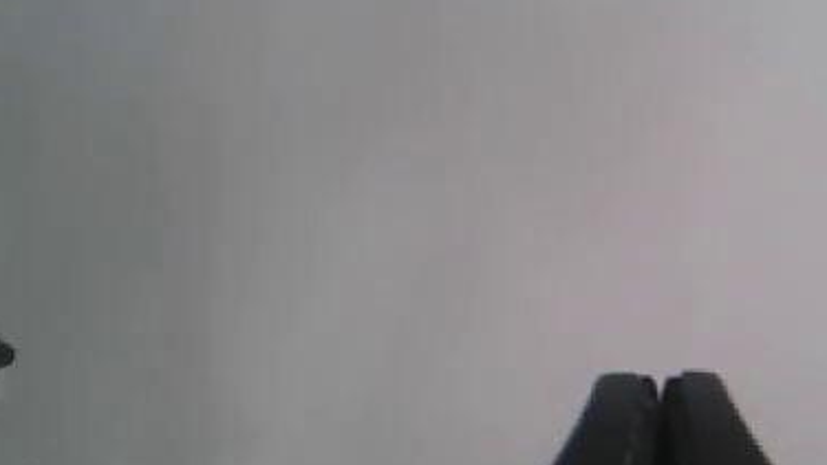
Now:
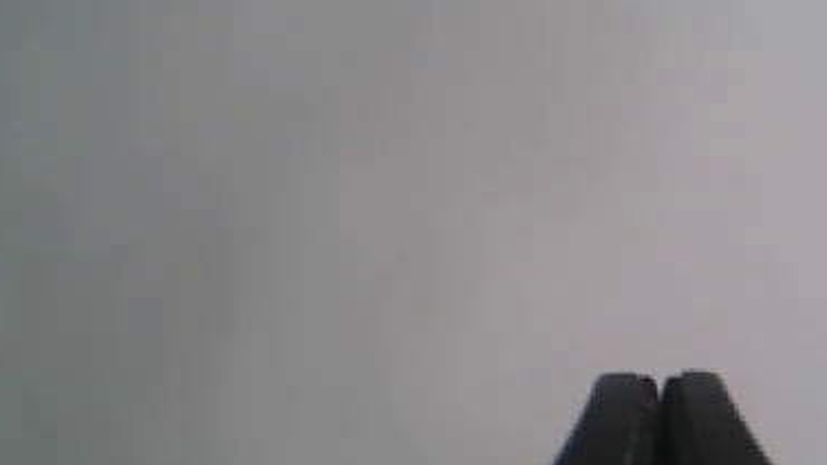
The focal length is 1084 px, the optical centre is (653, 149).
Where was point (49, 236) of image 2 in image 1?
[81, 236]
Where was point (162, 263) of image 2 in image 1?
[190, 265]
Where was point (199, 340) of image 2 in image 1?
[225, 343]
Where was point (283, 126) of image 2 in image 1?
[314, 133]
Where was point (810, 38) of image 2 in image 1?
out of view
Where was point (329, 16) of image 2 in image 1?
[363, 25]
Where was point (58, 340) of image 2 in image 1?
[86, 339]
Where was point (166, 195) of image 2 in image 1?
[197, 198]
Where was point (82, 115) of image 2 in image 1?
[117, 117]
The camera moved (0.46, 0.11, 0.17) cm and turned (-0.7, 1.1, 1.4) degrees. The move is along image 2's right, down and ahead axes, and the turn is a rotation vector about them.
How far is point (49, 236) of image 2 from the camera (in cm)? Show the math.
Same point in image 1: (81, 236)
Lens distortion: small
Without the rotation = (81, 236) rotated by (0.7, -1.1, -1.4) degrees = (57, 238)
Parallax in x = 57 − 49 = 8 px, too small to triangulate
Depth by eye ≈ 87.5 cm
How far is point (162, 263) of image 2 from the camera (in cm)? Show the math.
Same point in image 1: (190, 265)
Lens distortion: small
Without the rotation = (190, 265) rotated by (0.7, -1.1, -1.4) degrees = (169, 264)
Parallax in x = 169 − 162 = 7 px, too small to triangulate
Depth by eye ≈ 84.7 cm
